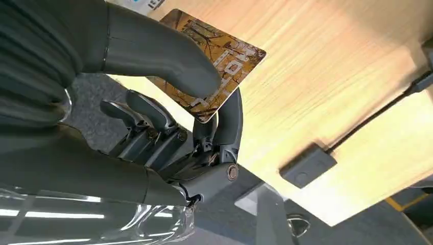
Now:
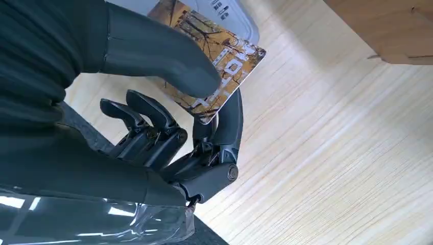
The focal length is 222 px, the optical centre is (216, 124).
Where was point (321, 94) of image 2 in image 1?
out of view
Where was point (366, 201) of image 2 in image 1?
[310, 89]
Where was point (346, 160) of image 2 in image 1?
[295, 51]
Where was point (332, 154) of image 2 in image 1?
[281, 45]
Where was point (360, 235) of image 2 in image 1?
[304, 118]
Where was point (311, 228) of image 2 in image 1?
[262, 115]
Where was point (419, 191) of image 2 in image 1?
[356, 78]
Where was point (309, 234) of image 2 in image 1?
[261, 120]
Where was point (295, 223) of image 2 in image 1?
[249, 112]
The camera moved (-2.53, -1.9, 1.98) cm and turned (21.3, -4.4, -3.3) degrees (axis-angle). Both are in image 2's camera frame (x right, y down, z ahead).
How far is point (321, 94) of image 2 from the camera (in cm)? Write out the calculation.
Same point in image 1: out of view, so can't triangulate
Estimated depth ≈ 19.3 cm
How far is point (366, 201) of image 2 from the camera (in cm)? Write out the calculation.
Same point in image 1: (310, 89)
Lens distortion: small
Corrected for the turn = (310, 89) rotated by (-21.3, 4.4, 3.3) degrees = (332, 179)
Parallax in x = 332 − 366 = -34 px
Pixels from centre = 332 − 216 = 116 px
Depth = (focal length × move right − pixels from centre × move ahead) ÷ parallax = (222 × (-2.53) − 116 × 1.98) ÷ (-34) = (-561.66 − 229.68) ÷ (-34) = -791.34 ÷ (-34) = 23.3 cm
